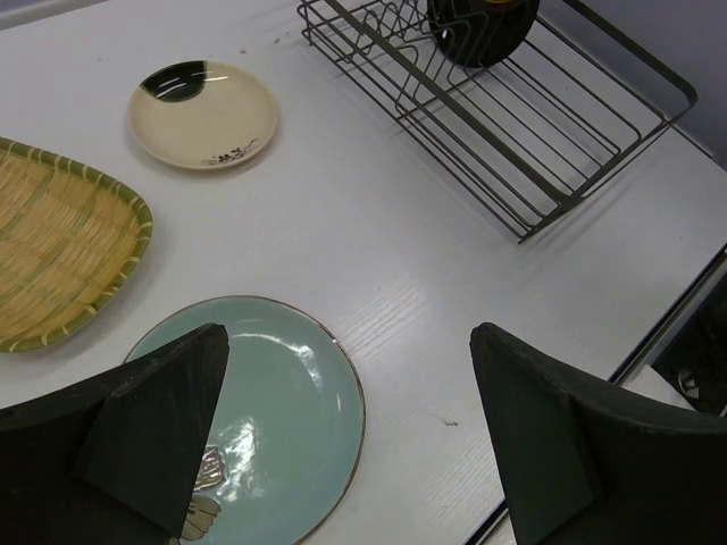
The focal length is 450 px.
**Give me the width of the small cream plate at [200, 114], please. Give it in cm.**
Looks like 15.1 centimetres.

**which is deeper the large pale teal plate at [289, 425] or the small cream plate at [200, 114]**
I'd go with the small cream plate.

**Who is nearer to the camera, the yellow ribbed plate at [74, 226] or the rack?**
The yellow ribbed plate.

